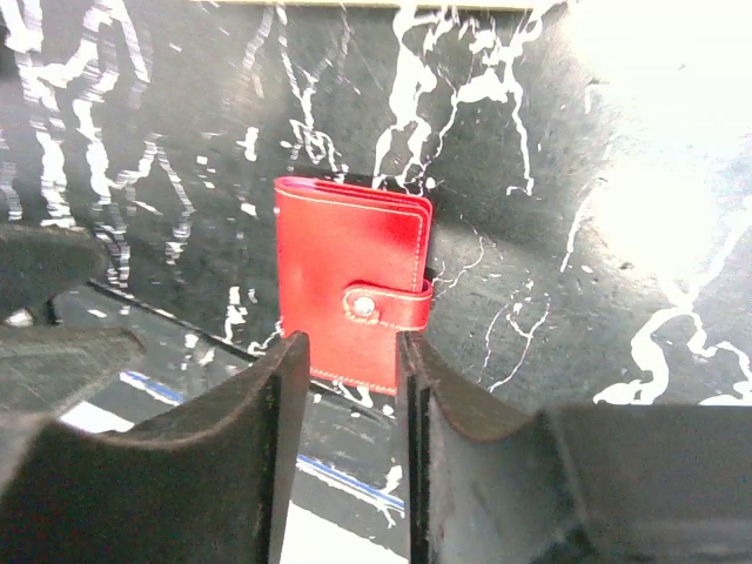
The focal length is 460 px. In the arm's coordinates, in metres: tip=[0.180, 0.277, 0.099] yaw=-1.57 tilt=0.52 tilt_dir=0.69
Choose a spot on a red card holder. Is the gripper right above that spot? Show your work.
Red card holder: at (350, 241)
Where the gripper would land: (407, 256)
Gap right in the picture ≈ -0.027 m
Gap up in the picture ≈ 0.004 m
Picture right, in the arm's axes = (cos(yaw), sin(yaw)) = (cos(-1.57), sin(-1.57)) = (0.001, -1.000)
Picture up, in the arm's axes = (-sin(yaw), cos(yaw)) = (1.000, 0.001)
Move = gap right · picture right + gap up · picture up = -0.027 · (0.001, -1.000) + 0.004 · (1.000, 0.001) = (0.004, 0.027) m
Goal = tip + move = (0.180, 0.277) + (0.004, 0.027) = (0.184, 0.304) m
Length of the move = √(0.004² + 0.027²) = 0.027 m
Lined up (within 0.02 m)? 0.027 ≥ 0.02, so no
